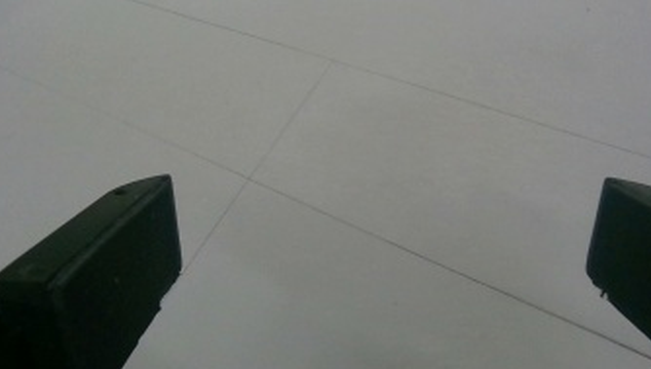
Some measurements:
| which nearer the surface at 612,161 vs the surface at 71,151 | surface at 612,161 |
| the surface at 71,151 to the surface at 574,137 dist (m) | 0.28 |
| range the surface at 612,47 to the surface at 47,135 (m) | 0.34 |
